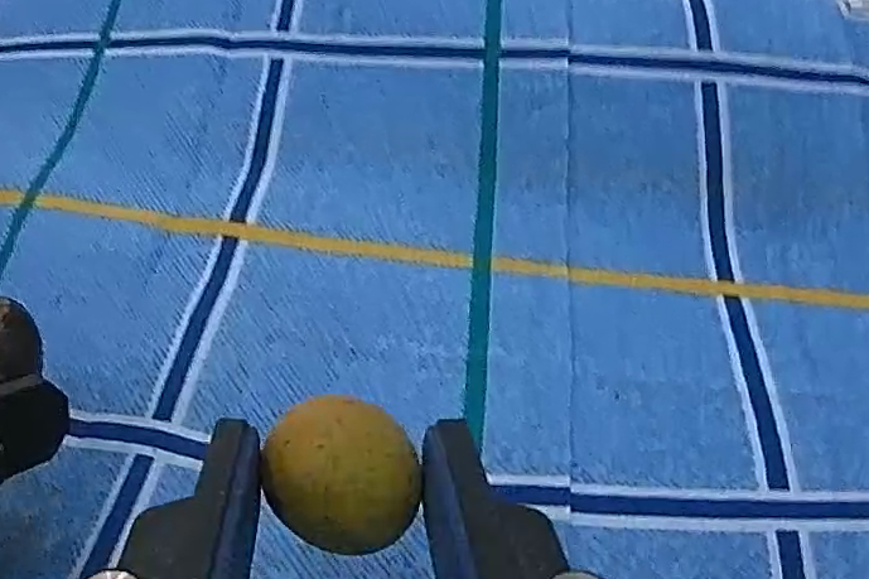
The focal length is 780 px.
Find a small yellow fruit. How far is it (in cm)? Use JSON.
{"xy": [342, 473], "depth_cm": 11.4}
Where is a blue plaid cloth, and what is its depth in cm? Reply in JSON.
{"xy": [579, 183], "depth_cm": 23.9}
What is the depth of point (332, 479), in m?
0.114
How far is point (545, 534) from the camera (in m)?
0.090
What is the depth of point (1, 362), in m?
0.155
